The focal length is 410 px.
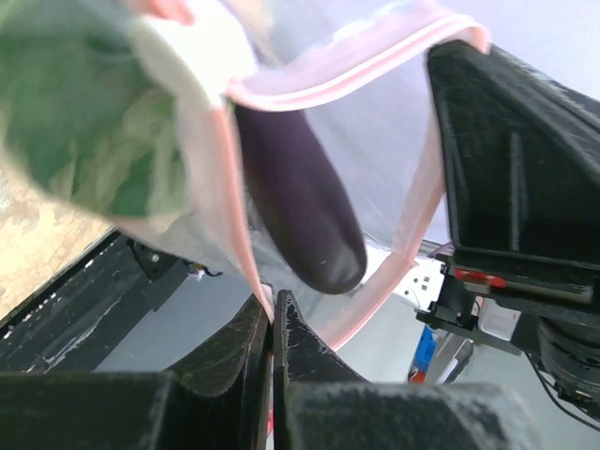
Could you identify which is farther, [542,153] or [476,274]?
[476,274]

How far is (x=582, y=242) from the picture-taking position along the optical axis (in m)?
0.143

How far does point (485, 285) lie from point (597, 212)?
0.049 m

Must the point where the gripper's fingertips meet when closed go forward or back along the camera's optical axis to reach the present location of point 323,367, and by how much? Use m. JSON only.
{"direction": "back", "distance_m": 0.072}

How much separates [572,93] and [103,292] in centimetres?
42.7

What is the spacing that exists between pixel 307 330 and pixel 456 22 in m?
0.097

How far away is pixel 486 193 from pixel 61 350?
0.408 m

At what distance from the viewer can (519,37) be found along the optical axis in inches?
19.36

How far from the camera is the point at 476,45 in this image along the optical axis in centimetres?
12.3

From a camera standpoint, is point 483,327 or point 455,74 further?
point 483,327

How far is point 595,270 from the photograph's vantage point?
5.50 inches

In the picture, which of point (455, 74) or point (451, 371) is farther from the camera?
point (451, 371)

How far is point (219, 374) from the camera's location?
7.1 centimetres

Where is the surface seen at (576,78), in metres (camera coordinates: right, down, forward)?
(0.338, -0.180, 0.494)

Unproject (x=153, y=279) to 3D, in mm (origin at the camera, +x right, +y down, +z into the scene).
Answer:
(-175, 65, 477)

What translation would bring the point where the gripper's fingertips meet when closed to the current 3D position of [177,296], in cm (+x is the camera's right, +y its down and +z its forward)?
(-15.3, 7.0, 38.4)

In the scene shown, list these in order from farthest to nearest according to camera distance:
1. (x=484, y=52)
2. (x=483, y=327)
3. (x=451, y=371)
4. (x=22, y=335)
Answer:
(x=451, y=371), (x=483, y=327), (x=22, y=335), (x=484, y=52)

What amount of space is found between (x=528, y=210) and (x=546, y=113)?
1.53 inches

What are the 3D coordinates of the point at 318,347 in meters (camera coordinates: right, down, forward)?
(0.004, 0.027, 0.088)

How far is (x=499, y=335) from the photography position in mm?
436

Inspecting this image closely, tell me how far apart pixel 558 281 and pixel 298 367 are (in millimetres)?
115

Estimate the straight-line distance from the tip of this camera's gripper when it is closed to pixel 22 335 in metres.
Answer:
0.321

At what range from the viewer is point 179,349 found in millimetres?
564

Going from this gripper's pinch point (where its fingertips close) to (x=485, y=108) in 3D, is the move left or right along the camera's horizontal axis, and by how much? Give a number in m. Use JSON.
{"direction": "right", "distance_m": 0.069}

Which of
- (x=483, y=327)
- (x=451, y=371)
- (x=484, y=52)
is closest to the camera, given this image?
(x=484, y=52)

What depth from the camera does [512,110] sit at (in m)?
0.128

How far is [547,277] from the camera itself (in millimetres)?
147
